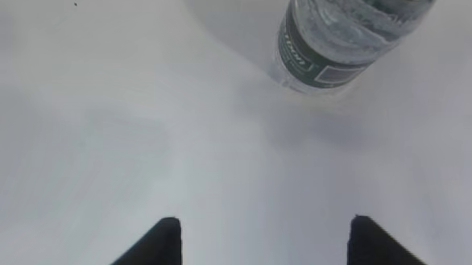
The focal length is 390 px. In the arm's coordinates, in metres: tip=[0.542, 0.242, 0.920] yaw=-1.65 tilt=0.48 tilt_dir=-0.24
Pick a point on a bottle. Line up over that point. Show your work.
Bottle: at (351, 10)
Spot straight below the gripper: (244, 211)
Error right in the image ≈ 0.034 m
Error up in the image ≈ 0.086 m
Image right, in the arm's axes = (cos(yaw), sin(yaw)) = (cos(-1.65), sin(-1.65)) = (-0.079, -0.997)
Image up, in the arm's axes = (-sin(yaw), cos(yaw)) = (0.997, -0.079)
Move = error right · image right + error up · image up = 0.034 · (-0.079, -0.997) + 0.086 · (0.997, -0.079) = (0.083, -0.041) m
New position = tip + move = (0.542, 0.242) + (0.083, -0.041) = (0.625, 0.201) m
Length of the move = √(0.083² + (-0.041)²) = 0.093 m
Lined up to begin with (within 0.02 m)? 0.093 ≥ 0.02, so no
